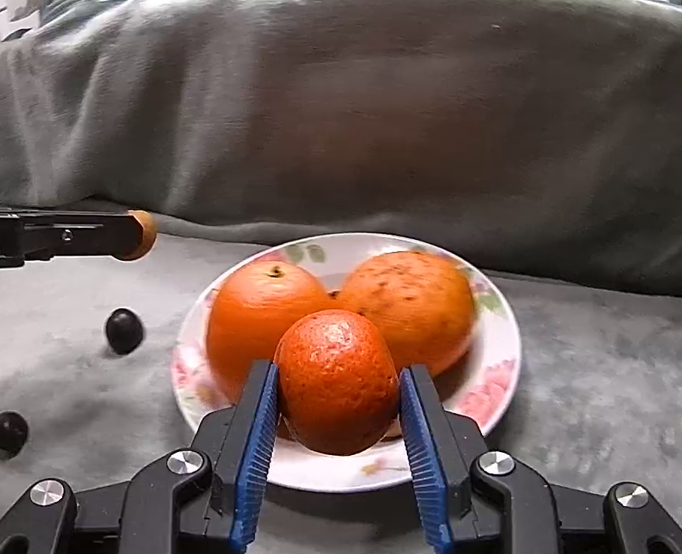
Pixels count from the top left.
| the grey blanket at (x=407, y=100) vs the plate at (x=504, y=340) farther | the grey blanket |
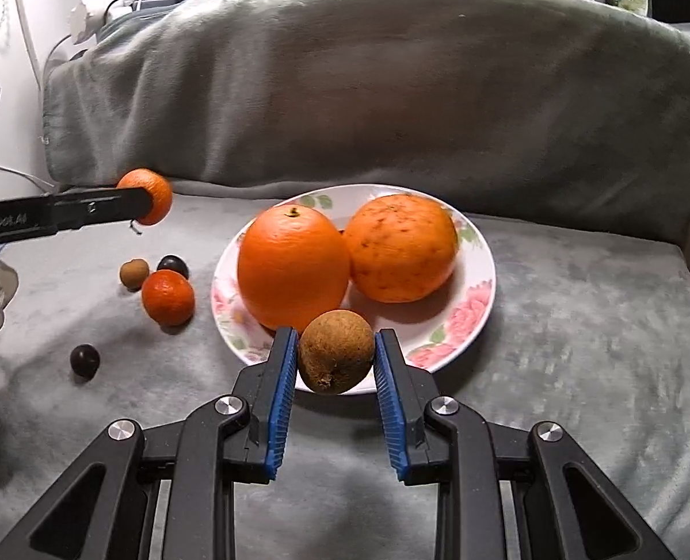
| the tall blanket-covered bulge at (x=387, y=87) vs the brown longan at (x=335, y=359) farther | the tall blanket-covered bulge |
